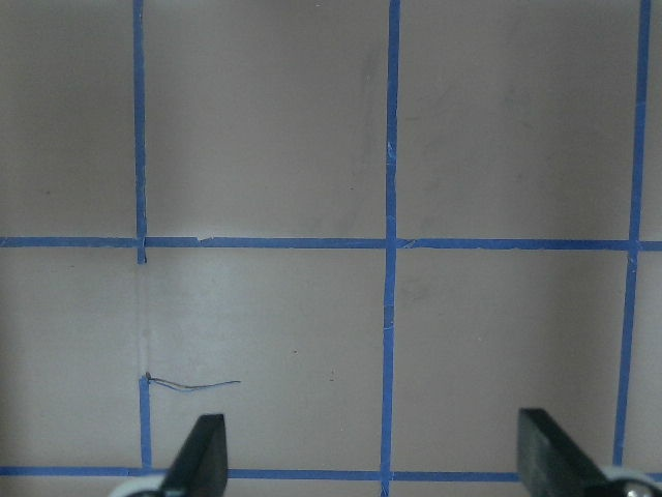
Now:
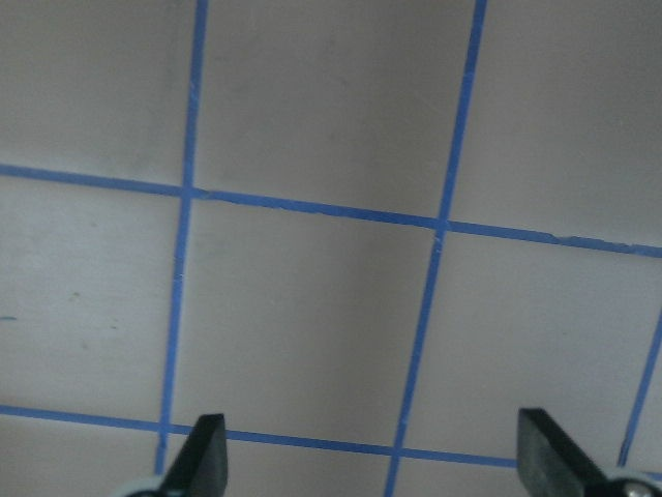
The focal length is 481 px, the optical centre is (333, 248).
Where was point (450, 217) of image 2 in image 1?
[640, 238]
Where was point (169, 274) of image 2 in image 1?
[379, 323]
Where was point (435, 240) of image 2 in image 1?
[630, 261]
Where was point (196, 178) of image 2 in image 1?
[398, 230]
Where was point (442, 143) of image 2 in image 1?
[624, 169]
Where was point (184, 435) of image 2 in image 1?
[403, 482]
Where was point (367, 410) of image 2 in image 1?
[582, 438]
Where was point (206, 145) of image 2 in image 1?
[406, 199]
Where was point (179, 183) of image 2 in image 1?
[384, 236]
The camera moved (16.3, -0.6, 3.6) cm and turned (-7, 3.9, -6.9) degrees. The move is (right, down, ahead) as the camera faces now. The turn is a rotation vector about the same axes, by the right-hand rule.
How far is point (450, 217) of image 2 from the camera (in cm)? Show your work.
Match in image 1: (640, 238)
Lens distortion: small
Corrected for the turn = (640, 238) rotated by (7, -3.9, 6.9) degrees = (600, 214)
Parallax in x = 600 - 450 = 150 px
Pixels from centre = 600 - 333 = 267 px
Depth = (focal length · move right - pixels from centre · move ahead) / parallax = (481 · 16.3 - 267 · 3.6) / 150 = (7840.3 - 961.2) / 150 = 6879.1 / 150 = 45.9 cm
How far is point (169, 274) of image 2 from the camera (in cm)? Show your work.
Match in image 1: (379, 323)
Lens distortion: small
Corrected for the turn = (379, 323) rotated by (7, -3.9, 6.9) degrees = (340, 267)
Parallax in x = 340 - 169 = 171 px
Pixels from centre = 340 - 333 = 7 px
Depth = (focal length · move right - pixels from centre · move ahead) / parallax = (481 · 16.3 - 7 · 3.6) / 171 = (7840.3 - 25.2) / 171 = 7815.1 / 171 = 45.7 cm
